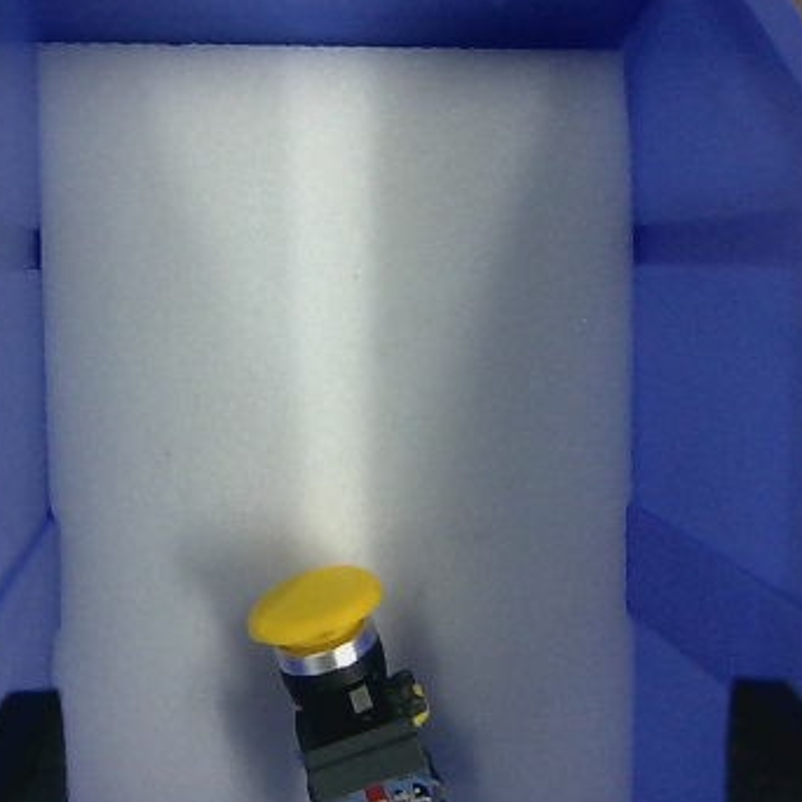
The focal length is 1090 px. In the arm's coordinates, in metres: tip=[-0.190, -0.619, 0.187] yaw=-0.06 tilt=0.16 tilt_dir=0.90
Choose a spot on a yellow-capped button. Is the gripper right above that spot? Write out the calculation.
Yellow-capped button: pixel (317, 610)
Where the gripper would land: (302, 523)
Gap right in the image: about 0.002 m
Gap up in the image: about -0.020 m
Image right, in the arm's axes = (cos(yaw), sin(yaw)) = (cos(-0.06), sin(-0.06)) = (0.998, -0.060)
Image up, in the arm's axes = (-sin(yaw), cos(yaw)) = (0.060, 0.998)
Move = gap right * image right + gap up * image up = 0.002 * (0.998, -0.060) + (-0.020) * (0.060, 0.998) = (0.001, -0.020) m
Goal = tip + move = (-0.190, -0.619) + (0.001, -0.020) = (-0.189, -0.639) m
Distance to move = sqrt(0.001^2 + (-0.020)^2) = 0.02002 m
Lined up (within 0.02 m)? 0.02002 >= 0.02, so no
